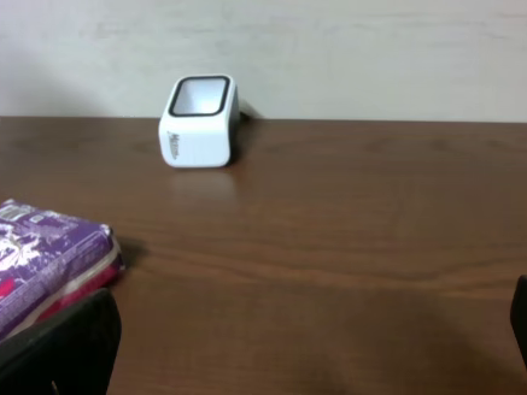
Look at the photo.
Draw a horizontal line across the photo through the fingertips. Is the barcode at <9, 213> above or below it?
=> Above
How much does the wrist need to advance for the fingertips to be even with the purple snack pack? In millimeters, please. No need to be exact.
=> Roughly 154 mm
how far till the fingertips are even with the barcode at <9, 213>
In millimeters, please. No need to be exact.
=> Roughly 215 mm
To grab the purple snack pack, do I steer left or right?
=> Left
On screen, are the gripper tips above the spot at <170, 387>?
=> Yes
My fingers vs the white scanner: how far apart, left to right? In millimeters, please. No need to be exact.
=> Left 131 mm
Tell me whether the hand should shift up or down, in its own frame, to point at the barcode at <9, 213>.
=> Down
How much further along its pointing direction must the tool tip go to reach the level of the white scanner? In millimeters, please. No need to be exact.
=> Roughly 397 mm
